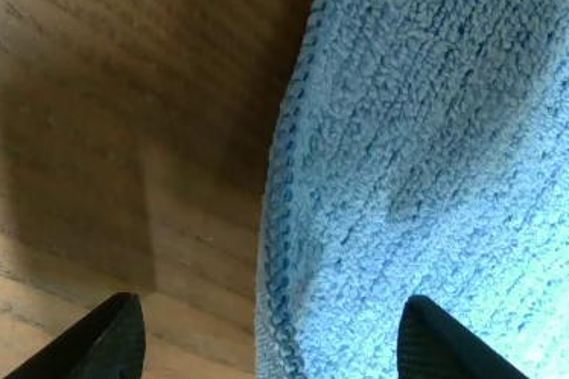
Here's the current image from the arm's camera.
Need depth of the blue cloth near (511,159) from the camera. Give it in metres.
Approx. 0.117 m
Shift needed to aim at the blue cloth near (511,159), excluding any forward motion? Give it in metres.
Right by 0.059 m, then up by 0.018 m
